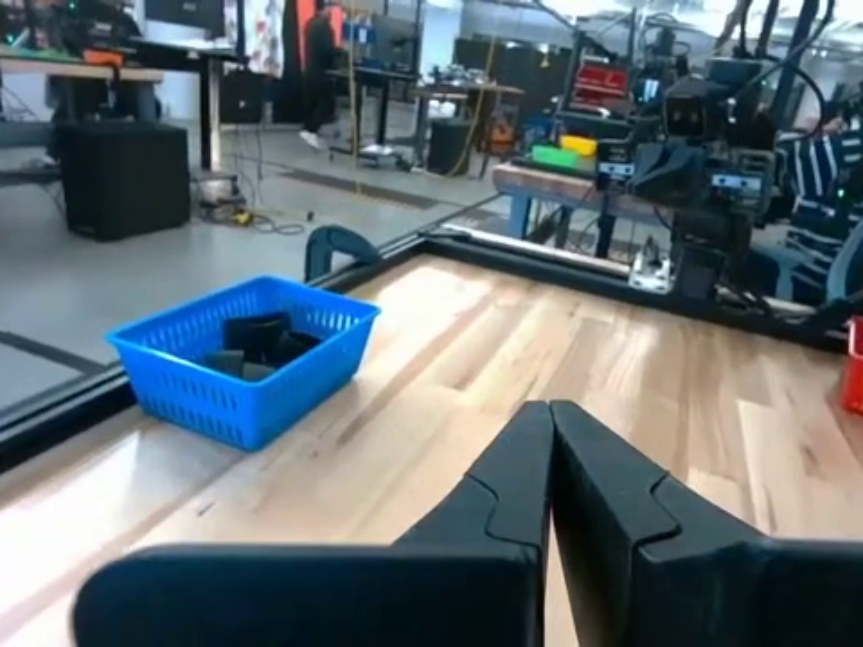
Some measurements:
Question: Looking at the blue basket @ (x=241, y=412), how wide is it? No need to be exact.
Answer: about 16cm

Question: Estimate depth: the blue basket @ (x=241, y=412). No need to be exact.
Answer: about 34cm

